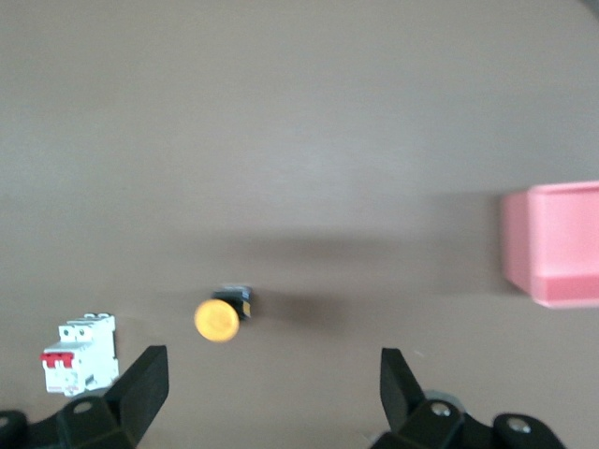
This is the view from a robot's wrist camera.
1. Could you estimate the x, y, z coordinates of the yellow button relative to the camera? I'd like them in millimeters, and the axes are x right, y down, z forward.
(-77, 85, 332)
